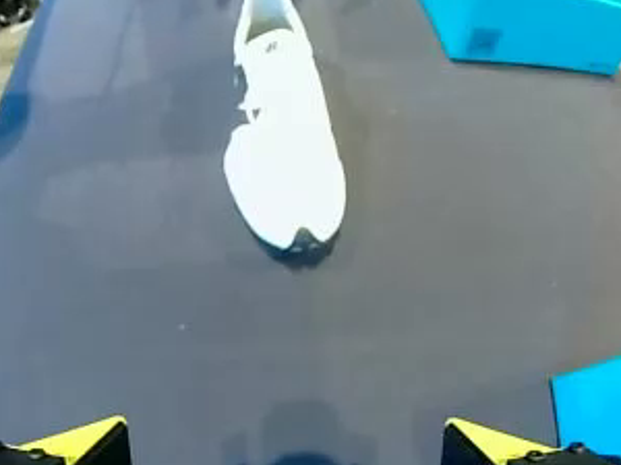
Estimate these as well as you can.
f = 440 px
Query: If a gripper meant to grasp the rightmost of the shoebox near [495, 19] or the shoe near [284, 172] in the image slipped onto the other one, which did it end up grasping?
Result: The shoe.
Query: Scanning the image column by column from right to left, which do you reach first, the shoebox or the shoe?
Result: The shoebox.
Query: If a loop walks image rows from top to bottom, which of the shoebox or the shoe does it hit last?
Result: The shoe.
